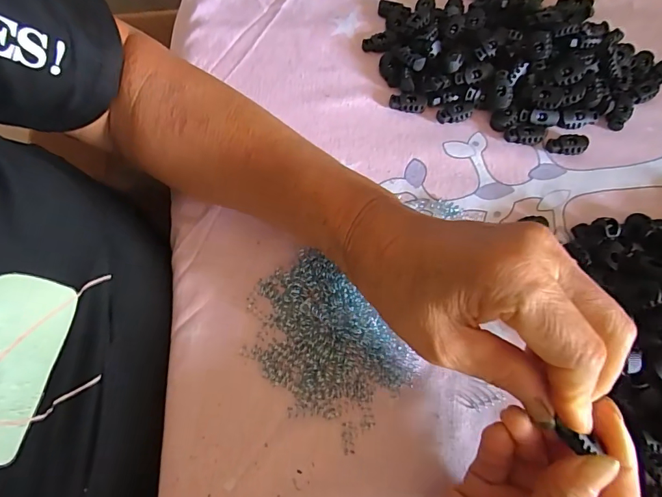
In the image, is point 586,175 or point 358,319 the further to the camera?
point 586,175

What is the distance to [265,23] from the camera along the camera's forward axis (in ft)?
1.191

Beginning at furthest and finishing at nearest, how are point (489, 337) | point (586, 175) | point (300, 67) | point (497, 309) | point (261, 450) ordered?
point (300, 67)
point (586, 175)
point (261, 450)
point (489, 337)
point (497, 309)

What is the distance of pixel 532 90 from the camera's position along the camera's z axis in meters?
0.315

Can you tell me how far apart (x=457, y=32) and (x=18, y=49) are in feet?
0.984

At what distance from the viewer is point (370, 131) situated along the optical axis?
1.074 feet

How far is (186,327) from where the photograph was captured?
0.888 ft

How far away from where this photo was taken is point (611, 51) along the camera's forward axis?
31.8cm

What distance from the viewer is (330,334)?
26.3 centimetres

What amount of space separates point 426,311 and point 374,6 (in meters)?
0.309

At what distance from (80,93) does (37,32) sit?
0.038m

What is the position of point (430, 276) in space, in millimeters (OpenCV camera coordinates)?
(43, 12, 176)

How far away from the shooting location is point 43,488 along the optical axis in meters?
0.194

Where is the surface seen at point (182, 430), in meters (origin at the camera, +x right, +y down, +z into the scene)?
(-0.090, 0.111, 0.250)

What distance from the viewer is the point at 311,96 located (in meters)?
0.337

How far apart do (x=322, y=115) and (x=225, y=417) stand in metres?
0.234

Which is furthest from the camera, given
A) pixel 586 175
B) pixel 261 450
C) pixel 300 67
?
pixel 300 67

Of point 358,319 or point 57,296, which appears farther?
point 358,319

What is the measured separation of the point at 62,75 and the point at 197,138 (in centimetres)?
7.8

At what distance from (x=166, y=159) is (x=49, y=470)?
0.580ft

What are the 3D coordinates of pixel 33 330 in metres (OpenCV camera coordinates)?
(-0.137, 0.038, 0.189)

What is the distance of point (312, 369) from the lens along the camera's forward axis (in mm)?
258

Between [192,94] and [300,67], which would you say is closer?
[192,94]
